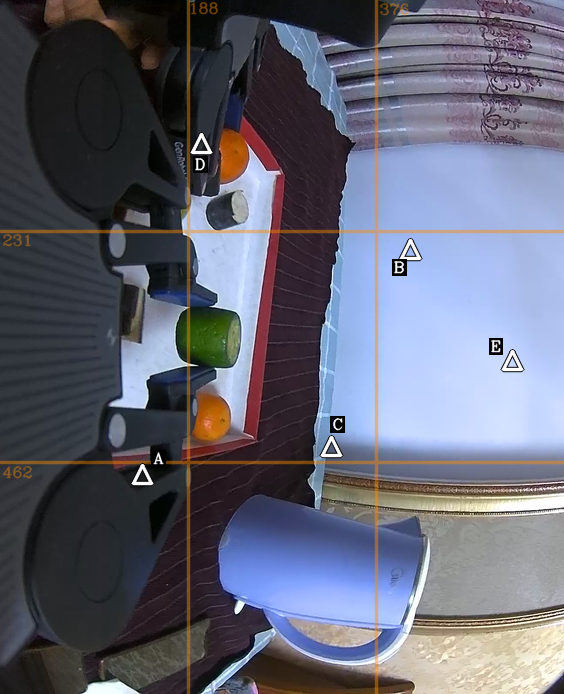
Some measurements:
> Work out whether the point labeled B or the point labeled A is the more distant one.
It's the point labeled B.
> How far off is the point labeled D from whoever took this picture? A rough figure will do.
Roughly 118 mm from the viewpoint.
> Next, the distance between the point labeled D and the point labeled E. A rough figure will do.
About 895 mm, straight-line.
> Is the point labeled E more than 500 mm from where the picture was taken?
yes
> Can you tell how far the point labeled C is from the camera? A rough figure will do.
Roughly 850 mm from the viewpoint.
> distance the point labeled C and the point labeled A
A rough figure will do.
approx 837 mm
